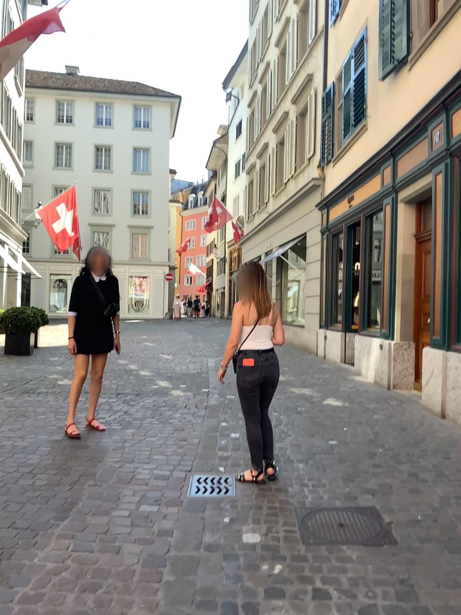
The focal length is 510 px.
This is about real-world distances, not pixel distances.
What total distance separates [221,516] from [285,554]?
56 centimetres

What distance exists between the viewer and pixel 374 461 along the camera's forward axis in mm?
4031

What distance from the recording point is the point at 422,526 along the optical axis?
2.95 m

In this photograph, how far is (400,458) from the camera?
408 cm

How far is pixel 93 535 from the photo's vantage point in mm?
2729

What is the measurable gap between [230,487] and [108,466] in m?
0.97

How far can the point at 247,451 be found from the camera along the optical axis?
162 inches

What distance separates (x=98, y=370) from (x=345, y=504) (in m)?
2.61

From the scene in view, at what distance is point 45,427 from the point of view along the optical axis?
4.69m

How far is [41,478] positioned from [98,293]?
71.0 inches

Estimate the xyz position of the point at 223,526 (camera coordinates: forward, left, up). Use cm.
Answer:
(292, 5, -125)

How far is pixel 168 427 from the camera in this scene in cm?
491

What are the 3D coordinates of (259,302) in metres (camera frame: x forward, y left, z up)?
(3.60, -0.20, 0.02)

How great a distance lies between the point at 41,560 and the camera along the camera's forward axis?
247cm

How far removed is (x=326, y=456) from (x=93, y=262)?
2.72m

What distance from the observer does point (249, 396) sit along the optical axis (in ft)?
11.9

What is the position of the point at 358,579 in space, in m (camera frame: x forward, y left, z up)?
(2.39, -0.59, -1.27)
